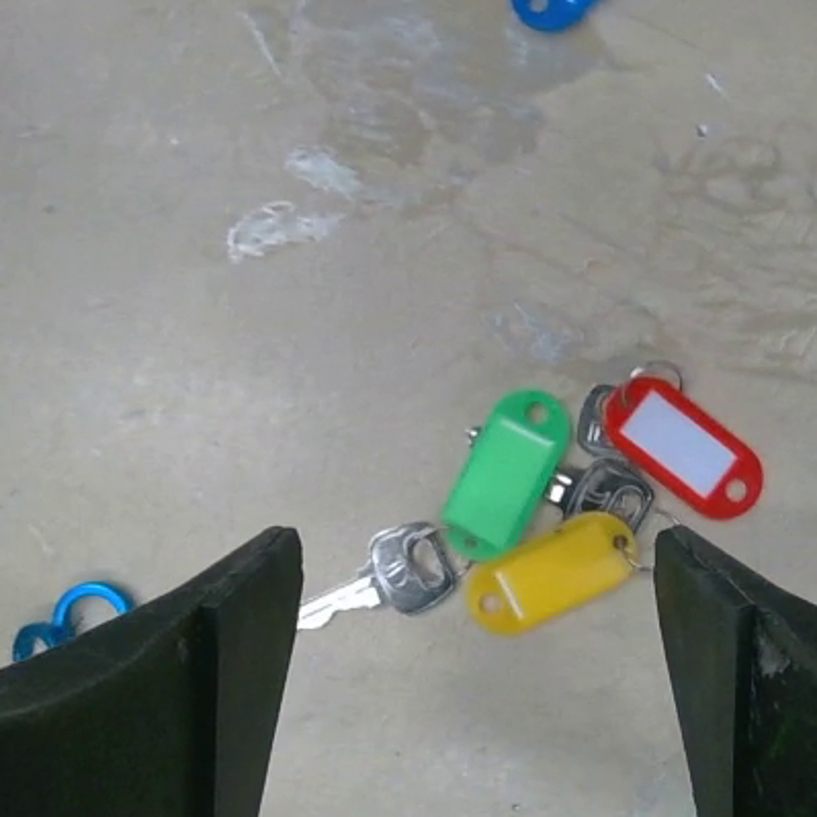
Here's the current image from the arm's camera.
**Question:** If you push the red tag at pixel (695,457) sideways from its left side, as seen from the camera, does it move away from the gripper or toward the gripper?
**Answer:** Away from the gripper.

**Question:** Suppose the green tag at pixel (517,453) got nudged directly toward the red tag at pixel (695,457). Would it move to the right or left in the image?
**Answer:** Right.

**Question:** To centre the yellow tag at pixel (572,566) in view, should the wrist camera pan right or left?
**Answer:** Right.

